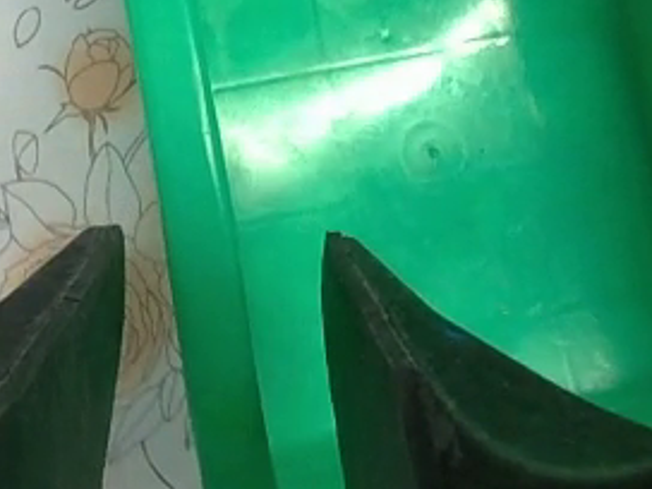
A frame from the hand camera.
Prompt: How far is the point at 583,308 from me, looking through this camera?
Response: Somewhere near 22 centimeters.

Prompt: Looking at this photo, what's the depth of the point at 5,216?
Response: Around 21 centimeters.

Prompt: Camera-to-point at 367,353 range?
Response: Looks like 10 centimeters.

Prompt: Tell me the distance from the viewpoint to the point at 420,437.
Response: It's about 8 centimeters away.

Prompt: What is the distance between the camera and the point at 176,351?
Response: 21 centimeters or so.

